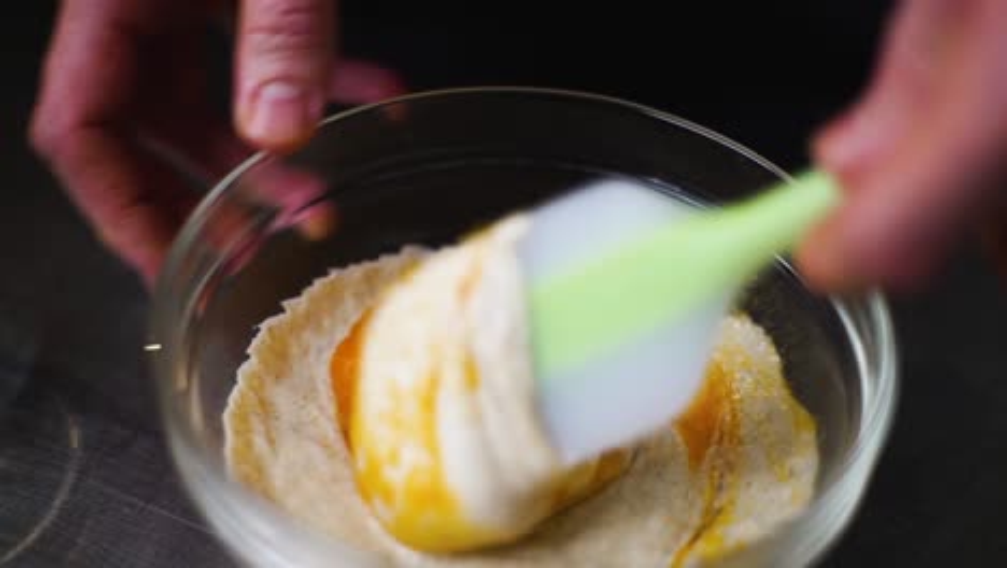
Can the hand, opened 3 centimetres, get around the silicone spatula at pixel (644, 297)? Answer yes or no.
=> no
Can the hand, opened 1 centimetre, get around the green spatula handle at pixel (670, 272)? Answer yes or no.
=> no
